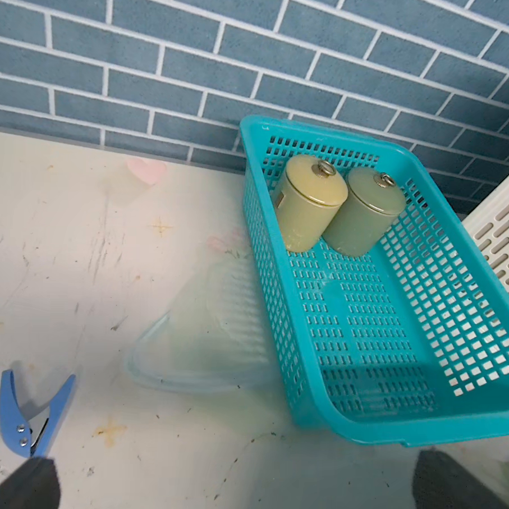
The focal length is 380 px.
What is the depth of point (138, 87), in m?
0.481
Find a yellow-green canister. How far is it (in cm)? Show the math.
Position in the image: (376, 201)
Endpoints: (349, 256), (383, 173)
Size in pixels = sqrt((383 - 349)^2 + (256 - 173)^2) = 90 px
Actual size: about 10.9 cm
Distance = focal length * actual size / size in pixels = 380 * 10.9 / 90 = 46.0 cm
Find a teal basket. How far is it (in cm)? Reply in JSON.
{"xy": [413, 360], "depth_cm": 43.8}
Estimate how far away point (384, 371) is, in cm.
41.7
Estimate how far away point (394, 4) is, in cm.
43.9
